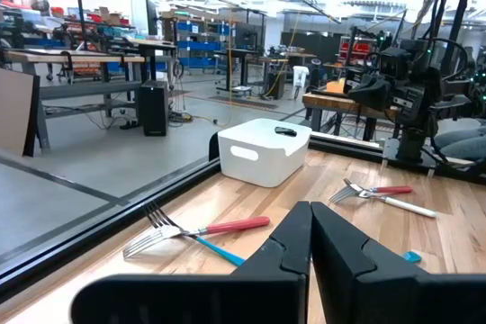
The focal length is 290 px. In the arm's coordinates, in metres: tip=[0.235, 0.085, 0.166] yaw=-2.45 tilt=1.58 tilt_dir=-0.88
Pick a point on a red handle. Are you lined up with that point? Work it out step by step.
Red handle: at (256, 221)
Going straight down, the gripper lands: below the image
Offset right in the image ~ -0.037 m
Offset up in the image ~ 0.276 m
Image right, in the arm's axes = (cos(yaw), sin(yaw)) = (cos(-2.45), sin(-2.45)) = (-0.770, -0.638)
Image up, in the arm's axes = (-sin(yaw), cos(yaw)) = (0.638, -0.770)
Move = offset right * image right + offset up * image up = -0.037 * (-0.770, -0.638) + 0.276 * (0.638, -0.770) = (0.205, -0.189) m
New position = tip + move = (0.235, 0.085) + (0.205, -0.189) = (0.440, -0.104) m
Distance to move = sqrt(0.205**2 + (-0.189)**2) = 0.279 m
Lined up (within 0.02 m)? 0.279 >= 0.02, so no
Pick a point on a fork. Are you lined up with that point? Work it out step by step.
Fork: at (168, 229)
Going straight down, the gripper lands: below the image
Offset right in the image ~ -0.153 m
Offset up in the image ~ 0.241 m
Image right, in the arm's axes = (cos(yaw), sin(yaw)) = (cos(-2.45), sin(-2.45)) = (-0.770, -0.638)
Image up, in the arm's axes = (-sin(yaw), cos(yaw)) = (0.638, -0.770)
Move = offset right * image right + offset up * image up = -0.153 * (-0.770, -0.638) + 0.241 * (0.638, -0.770) = (0.272, -0.088) m
New position = tip + move = (0.235, 0.085) + (0.272, -0.088) = (0.507, -0.003) m
Distance to move = sqrt(0.272**2 + (-0.088)**2) = 0.286 m
Lined up (within 0.02 m)? 0.286 >= 0.02, so no
